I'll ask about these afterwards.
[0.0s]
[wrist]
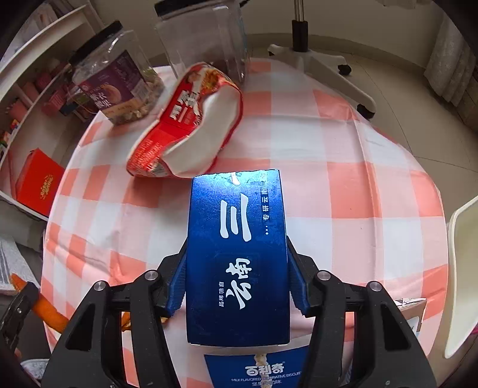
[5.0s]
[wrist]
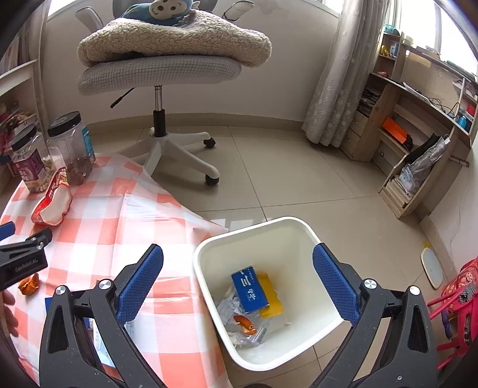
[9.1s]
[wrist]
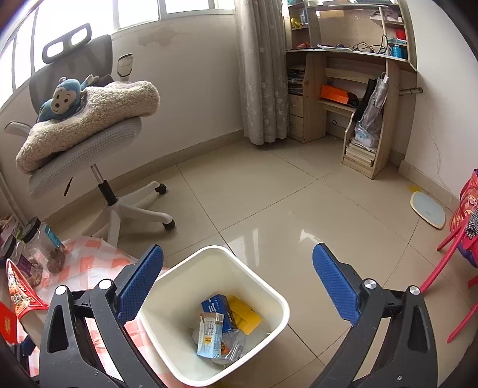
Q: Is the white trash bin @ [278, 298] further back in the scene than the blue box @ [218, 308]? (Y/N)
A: N
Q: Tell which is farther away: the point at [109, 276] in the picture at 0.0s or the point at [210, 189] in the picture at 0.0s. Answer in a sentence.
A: For the point at [109, 276] in the picture at 0.0s versus the point at [210, 189] in the picture at 0.0s, the deeper object is the point at [109, 276] in the picture at 0.0s.
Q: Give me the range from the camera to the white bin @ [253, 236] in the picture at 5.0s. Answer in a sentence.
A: Looking through the camera, the white bin @ [253, 236] in the picture at 5.0s is about 32.9 centimetres away.
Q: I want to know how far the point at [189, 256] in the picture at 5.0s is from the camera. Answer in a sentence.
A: The depth of the point at [189, 256] in the picture at 5.0s is 26.5 centimetres.
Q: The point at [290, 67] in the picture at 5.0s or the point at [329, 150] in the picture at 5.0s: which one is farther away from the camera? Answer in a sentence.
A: Between the point at [290, 67] in the picture at 5.0s and the point at [329, 150] in the picture at 5.0s, the object deeper in the scene is the point at [329, 150] in the picture at 5.0s.
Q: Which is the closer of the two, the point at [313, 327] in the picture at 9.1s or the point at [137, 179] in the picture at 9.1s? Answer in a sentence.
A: For the point at [313, 327] in the picture at 9.1s versus the point at [137, 179] in the picture at 9.1s, closer to the camera is the point at [313, 327] in the picture at 9.1s.
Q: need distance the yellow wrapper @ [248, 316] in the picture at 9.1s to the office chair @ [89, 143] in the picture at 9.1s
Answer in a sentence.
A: The yellow wrapper @ [248, 316] in the picture at 9.1s and the office chair @ [89, 143] in the picture at 9.1s sit about 63.8 centimetres from each other.
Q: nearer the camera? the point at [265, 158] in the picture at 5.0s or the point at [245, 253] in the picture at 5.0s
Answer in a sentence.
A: Comparing how far the point at [265, 158] in the picture at 5.0s and the point at [245, 253] in the picture at 5.0s are from the camera, the nearer is the point at [245, 253] in the picture at 5.0s.
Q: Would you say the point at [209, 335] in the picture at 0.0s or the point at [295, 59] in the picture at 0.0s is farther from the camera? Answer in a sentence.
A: Measured from the camera, the farther of the point at [209, 335] in the picture at 0.0s and the point at [295, 59] in the picture at 0.0s is the point at [295, 59] in the picture at 0.0s.
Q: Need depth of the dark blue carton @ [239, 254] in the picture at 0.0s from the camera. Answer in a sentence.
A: The dark blue carton @ [239, 254] in the picture at 0.0s lies at roughly 9.5 centimetres from the camera.
